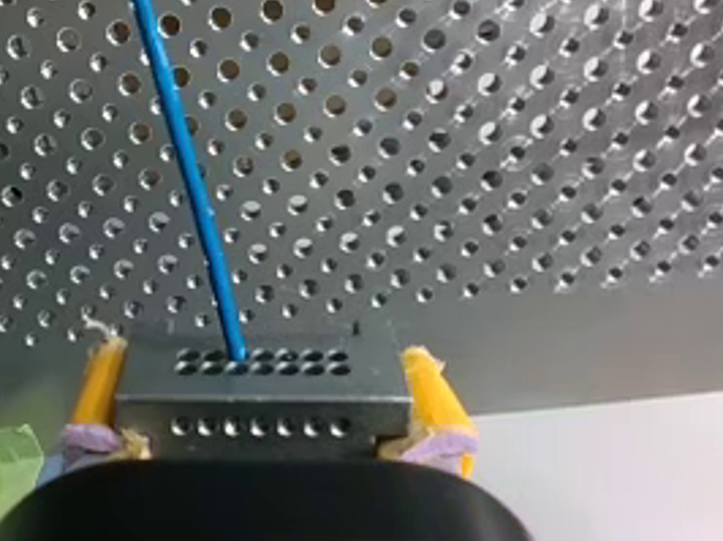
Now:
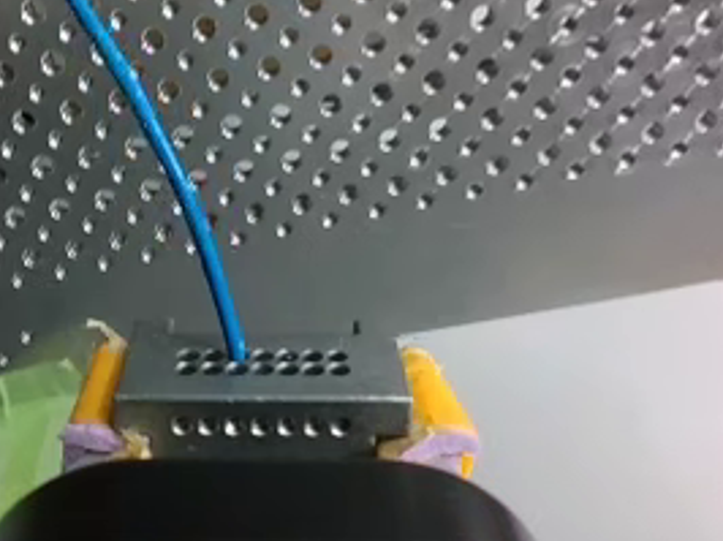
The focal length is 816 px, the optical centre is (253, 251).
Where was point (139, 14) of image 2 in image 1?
[130, 109]
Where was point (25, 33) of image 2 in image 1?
[23, 116]
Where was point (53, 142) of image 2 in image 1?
[37, 217]
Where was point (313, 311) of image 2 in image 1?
hidden
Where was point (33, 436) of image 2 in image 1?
out of view
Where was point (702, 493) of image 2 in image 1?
out of view
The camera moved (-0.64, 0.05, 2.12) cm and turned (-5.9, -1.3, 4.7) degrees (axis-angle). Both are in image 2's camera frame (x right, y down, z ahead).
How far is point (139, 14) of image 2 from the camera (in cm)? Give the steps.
Same point in image 1: (130, 109)
Lens distortion: small
With the camera's turn undone = (130, 109) rotated by (5.9, 1.3, -4.7) degrees = (131, 31)
Shift in y = 31 − 14 = 17 px
Pixels from centre = 31 − 251 = -220 px
Depth = (focal length × move down − pixels from centre × move ahead) ÷ shift = (816 × 0.05 − (-220) × 2.12) ÷ 17 = (40.8 − (-466.4)) ÷ 17 = 507.2 ÷ 17 = 29.8 cm
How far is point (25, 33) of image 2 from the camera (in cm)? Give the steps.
Same point in image 1: (23, 116)
Lens distortion: small
With the camera's turn undone = (23, 116) rotated by (5.9, 1.3, -4.7) degrees = (24, 48)
Shift in y = 48 − 33 = 15 px
Pixels from centre = 48 − 251 = -203 px
Depth = (focal length × move down − pixels from centre × move ahead) ÷ shift = (816 × 0.05 − (-203) × 2.12) ÷ 15 = (40.8 − (-430.36)) ÷ 15 = 471.16 ÷ 15 = 31.4 cm
